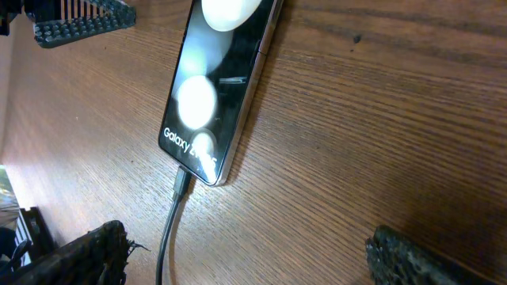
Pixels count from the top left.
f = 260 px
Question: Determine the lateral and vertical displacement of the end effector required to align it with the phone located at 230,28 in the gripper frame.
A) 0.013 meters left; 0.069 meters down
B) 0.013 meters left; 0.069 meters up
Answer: B

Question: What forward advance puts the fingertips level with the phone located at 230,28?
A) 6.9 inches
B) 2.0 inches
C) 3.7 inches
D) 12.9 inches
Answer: C

